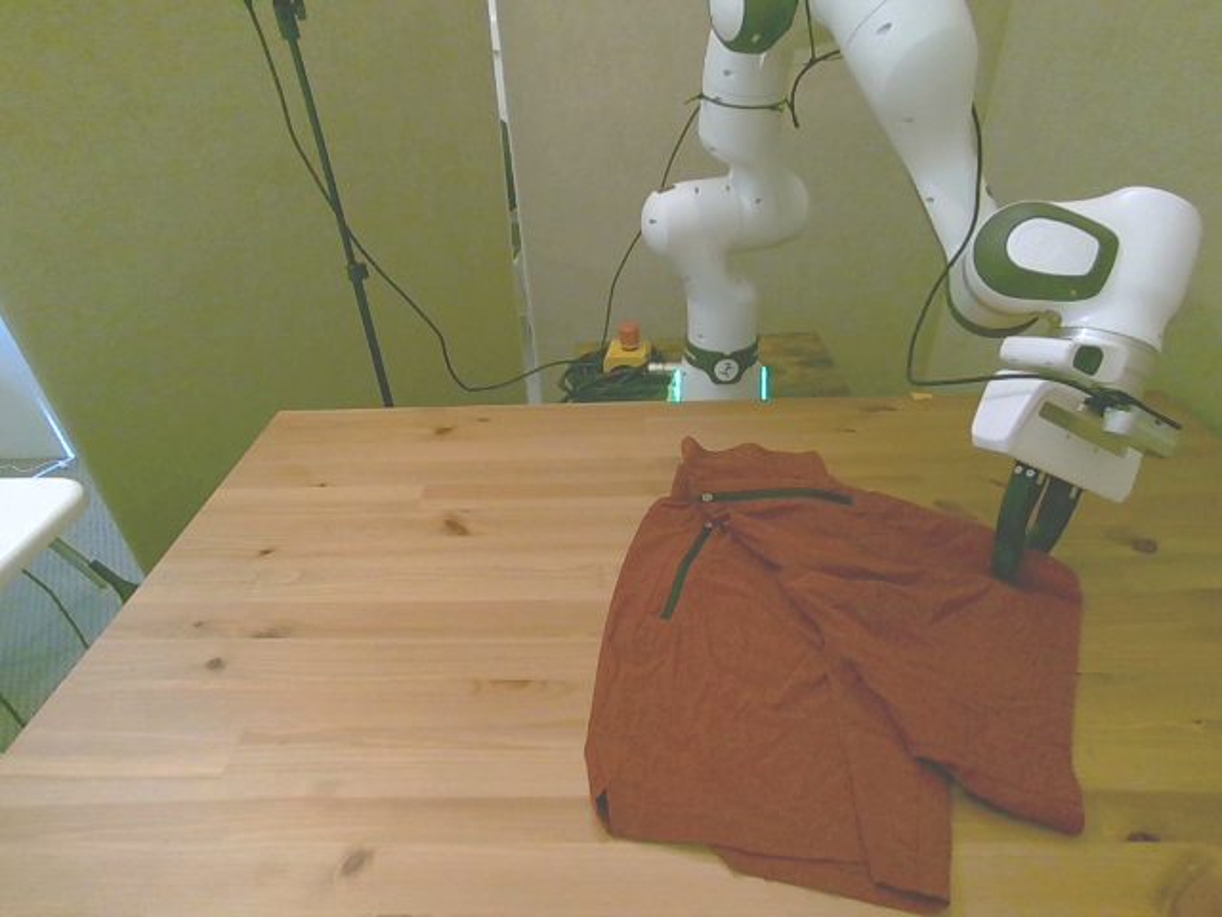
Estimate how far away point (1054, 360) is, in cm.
60.2
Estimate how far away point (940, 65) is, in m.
0.67
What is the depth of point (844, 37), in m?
0.72
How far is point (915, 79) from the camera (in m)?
0.68
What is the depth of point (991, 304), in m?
0.68
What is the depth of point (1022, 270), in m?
0.63
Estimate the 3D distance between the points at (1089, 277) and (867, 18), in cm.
30.7
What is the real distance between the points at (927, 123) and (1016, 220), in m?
0.15
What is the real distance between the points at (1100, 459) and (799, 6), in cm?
52.9
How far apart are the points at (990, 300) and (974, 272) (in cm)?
3.3
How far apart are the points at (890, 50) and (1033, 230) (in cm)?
21.0
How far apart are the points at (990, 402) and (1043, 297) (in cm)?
10.5
